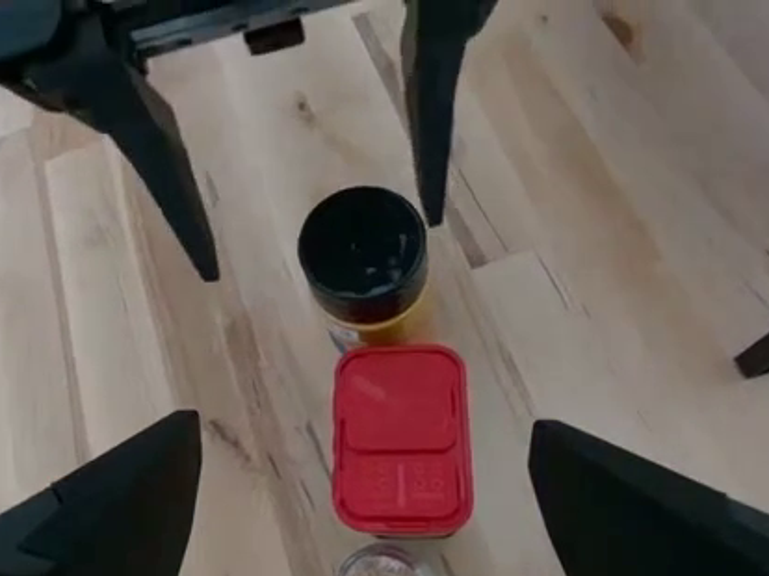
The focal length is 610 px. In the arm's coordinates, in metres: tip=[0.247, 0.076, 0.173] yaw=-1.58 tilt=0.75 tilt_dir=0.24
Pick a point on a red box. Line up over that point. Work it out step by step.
Red box: pixel (402, 441)
Going straight down, the gripper lands at: (415, 500)
Offset right in the picture ≈ -0.003 m
Offset up in the picture ≈ 0.020 m
Picture right, in the arm's axes = (cos(yaw), sin(yaw)) = (cos(-1.58), sin(-1.58)) = (-0.009, -1.000)
Picture up, in the arm's axes = (-sin(yaw), cos(yaw)) = (1.000, -0.009)
Move = offset right × picture right + offset up × picture up = -0.003 × (-0.009, -1.000) + 0.020 × (1.000, -0.009) = (0.020, 0.003) m
New position = tip + move = (0.247, 0.076) + (0.020, 0.003) = (0.267, 0.079) m
Distance to move = √(0.020² + 0.003²) = 0.02022 m
Already lined up (within 0.02 m)? 0.02022 ≥ 0.02, so no
